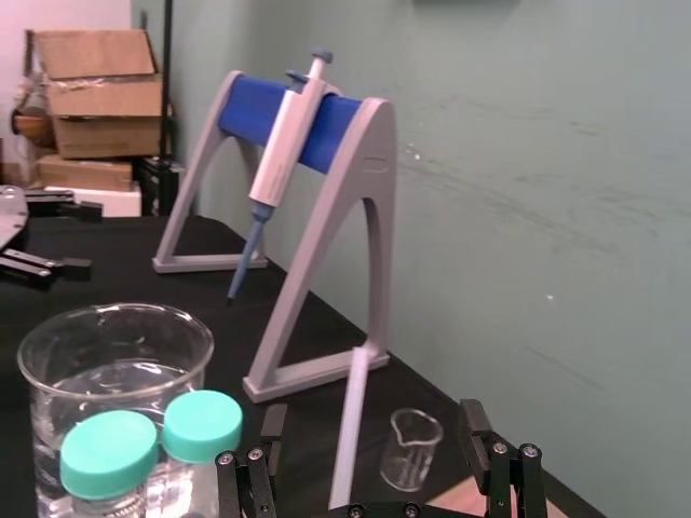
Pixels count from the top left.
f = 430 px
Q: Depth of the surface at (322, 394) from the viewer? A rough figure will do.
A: 42 cm.
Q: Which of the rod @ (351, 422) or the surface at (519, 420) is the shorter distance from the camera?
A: The rod @ (351, 422).
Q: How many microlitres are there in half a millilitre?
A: 500 microlitres
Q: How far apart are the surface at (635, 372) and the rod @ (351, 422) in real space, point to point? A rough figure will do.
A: 53 cm.
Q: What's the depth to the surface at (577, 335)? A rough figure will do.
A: 60 cm.
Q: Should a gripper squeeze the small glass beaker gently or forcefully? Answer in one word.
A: Gently
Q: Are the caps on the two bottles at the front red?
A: No, both caps are teal.
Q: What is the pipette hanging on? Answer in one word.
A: Stand
